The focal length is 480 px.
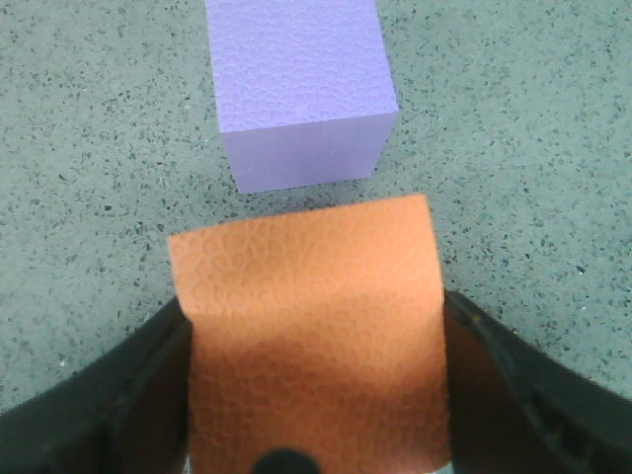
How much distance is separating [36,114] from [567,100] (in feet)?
0.81

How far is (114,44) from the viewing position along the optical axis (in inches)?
9.15

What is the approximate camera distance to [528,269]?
207 mm

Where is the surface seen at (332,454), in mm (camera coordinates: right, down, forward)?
(3, 49, 100)

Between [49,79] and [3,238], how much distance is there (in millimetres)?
76

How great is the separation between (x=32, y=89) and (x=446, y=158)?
19.2cm

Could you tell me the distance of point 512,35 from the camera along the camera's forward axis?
244 millimetres

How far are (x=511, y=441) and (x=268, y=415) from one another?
1.83 inches

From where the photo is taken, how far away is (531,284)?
0.20 m

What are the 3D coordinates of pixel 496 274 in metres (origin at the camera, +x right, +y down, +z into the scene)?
(0.076, 0.025, 0.206)

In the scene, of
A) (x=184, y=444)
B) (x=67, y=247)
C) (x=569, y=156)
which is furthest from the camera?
(x=569, y=156)

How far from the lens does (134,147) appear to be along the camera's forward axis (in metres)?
0.22

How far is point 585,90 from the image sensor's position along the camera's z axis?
9.27 inches

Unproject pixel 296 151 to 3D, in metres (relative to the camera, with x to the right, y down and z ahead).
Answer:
(-0.007, -0.023, 0.177)

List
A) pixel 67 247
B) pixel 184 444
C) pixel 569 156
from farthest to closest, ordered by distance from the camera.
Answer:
pixel 569 156, pixel 67 247, pixel 184 444

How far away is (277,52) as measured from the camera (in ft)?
0.54

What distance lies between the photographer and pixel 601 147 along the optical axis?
0.23m

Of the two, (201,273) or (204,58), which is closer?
(201,273)

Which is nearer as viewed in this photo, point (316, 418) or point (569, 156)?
point (316, 418)

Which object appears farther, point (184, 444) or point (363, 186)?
point (363, 186)

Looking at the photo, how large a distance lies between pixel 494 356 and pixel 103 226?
0.17m

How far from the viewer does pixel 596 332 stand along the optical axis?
0.20 m
